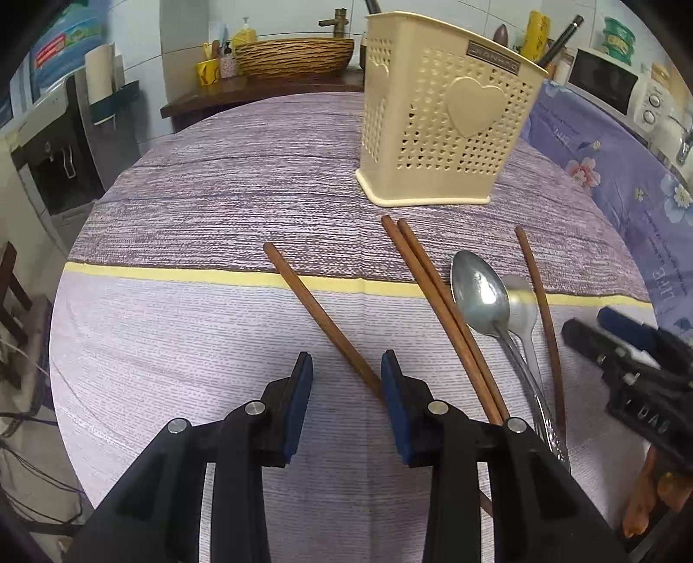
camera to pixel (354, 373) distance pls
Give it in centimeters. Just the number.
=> 13.0
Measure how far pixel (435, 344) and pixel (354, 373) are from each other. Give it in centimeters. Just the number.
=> 4.9
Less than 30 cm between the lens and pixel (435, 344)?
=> yes
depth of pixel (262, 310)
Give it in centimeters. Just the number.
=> 14.6
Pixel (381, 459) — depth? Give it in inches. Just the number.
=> 4.1
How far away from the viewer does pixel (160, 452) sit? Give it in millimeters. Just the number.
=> 51
